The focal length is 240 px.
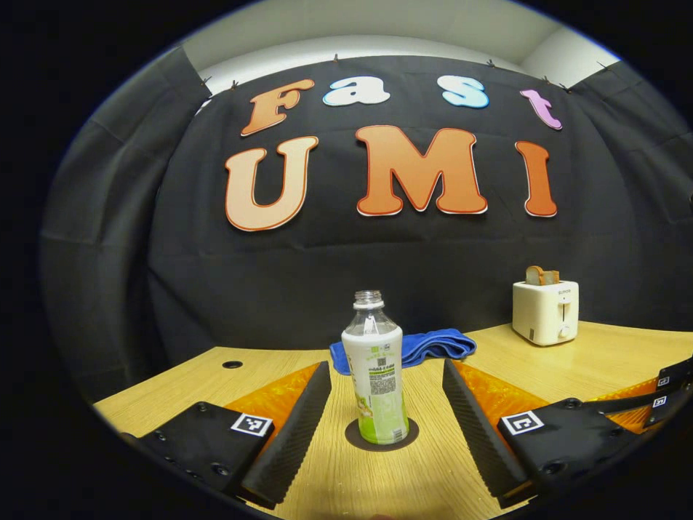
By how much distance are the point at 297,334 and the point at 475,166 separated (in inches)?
28.92

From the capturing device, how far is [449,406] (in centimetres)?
23.3

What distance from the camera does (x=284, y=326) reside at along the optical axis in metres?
0.597

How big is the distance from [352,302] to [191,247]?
513 mm

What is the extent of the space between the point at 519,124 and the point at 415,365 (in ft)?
3.060

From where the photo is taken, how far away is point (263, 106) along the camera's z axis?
24.68 inches

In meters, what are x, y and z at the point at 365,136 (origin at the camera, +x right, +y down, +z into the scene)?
(0.037, -0.385, 0.555)

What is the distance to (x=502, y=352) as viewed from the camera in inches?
15.04

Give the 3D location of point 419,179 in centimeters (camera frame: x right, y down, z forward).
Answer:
(18.3, -24.0, 54.7)

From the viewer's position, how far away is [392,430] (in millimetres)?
183

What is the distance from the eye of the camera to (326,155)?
567 millimetres

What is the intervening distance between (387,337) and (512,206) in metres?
0.611

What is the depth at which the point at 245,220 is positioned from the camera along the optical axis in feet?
1.904

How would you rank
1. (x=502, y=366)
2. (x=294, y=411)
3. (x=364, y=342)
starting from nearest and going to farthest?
1. (x=294, y=411)
2. (x=364, y=342)
3. (x=502, y=366)

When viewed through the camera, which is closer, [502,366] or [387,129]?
[502,366]

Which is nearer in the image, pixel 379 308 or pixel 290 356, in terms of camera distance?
pixel 379 308

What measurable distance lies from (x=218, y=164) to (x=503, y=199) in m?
0.886

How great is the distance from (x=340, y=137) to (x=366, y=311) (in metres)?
0.575

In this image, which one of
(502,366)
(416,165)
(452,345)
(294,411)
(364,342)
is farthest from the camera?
(416,165)

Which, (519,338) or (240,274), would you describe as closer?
(519,338)

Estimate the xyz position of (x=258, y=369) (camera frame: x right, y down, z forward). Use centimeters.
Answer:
(-21.6, 28.1, 46.0)

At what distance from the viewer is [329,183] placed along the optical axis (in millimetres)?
562

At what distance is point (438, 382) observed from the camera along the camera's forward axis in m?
0.315
